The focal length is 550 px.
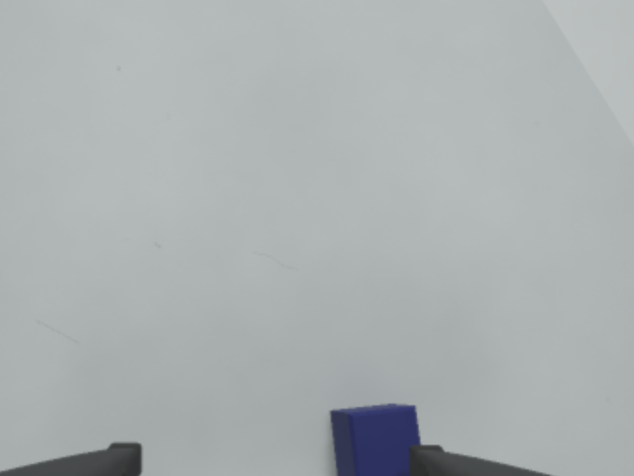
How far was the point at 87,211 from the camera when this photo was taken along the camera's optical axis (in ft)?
0.532

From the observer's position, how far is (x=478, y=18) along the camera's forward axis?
218 mm

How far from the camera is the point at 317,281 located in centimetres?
17.5

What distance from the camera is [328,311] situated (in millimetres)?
173

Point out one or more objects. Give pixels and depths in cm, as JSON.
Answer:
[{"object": "block", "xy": [374, 444], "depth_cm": 14.6}]

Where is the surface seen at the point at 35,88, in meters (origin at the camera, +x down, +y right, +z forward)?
(-0.047, -0.088, 0.168)

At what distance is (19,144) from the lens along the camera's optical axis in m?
0.162

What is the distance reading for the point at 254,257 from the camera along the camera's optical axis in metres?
0.171

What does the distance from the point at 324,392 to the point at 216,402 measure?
3.3 centimetres

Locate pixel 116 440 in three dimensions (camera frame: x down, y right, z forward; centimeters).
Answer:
(5.7, -5.6, 14.8)

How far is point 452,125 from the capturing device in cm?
20.2

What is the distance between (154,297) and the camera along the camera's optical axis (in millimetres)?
161

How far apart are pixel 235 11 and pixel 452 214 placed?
0.337 feet

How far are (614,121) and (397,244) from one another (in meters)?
0.104

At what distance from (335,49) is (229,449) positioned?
13.8cm
